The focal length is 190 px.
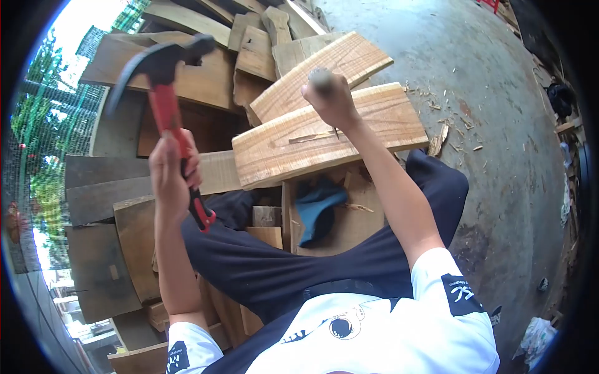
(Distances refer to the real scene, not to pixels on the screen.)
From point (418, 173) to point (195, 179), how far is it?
64.0 cm

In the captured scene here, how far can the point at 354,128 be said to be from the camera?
0.290m

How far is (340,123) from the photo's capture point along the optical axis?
0.946 feet

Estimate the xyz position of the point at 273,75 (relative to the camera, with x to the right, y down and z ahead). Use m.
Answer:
(-0.112, -0.536, 0.775)

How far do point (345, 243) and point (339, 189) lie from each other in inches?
6.94

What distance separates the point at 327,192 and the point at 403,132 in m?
0.283

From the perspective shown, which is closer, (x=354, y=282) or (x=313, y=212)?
(x=354, y=282)

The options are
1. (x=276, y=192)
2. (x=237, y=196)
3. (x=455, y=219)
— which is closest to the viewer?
(x=455, y=219)

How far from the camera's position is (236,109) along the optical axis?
79.7 cm

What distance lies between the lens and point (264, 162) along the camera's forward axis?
1.711 feet

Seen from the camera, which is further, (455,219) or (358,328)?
(455,219)

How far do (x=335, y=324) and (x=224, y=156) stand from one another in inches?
26.99

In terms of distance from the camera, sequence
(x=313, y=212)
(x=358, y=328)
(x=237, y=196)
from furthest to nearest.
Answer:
1. (x=237, y=196)
2. (x=313, y=212)
3. (x=358, y=328)

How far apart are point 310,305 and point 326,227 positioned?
1.015ft

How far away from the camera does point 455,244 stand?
0.737m

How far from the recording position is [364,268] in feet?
1.300

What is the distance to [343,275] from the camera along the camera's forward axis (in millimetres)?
398

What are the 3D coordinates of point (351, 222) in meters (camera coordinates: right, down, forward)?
(0.169, 0.099, 0.580)

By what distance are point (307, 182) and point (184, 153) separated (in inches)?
17.06

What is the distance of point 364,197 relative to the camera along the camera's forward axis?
574mm

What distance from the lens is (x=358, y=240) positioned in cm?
58.2

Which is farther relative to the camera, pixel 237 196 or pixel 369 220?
pixel 237 196

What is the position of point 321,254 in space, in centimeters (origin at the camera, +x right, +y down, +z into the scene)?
(7.8, 20.6, 60.0)
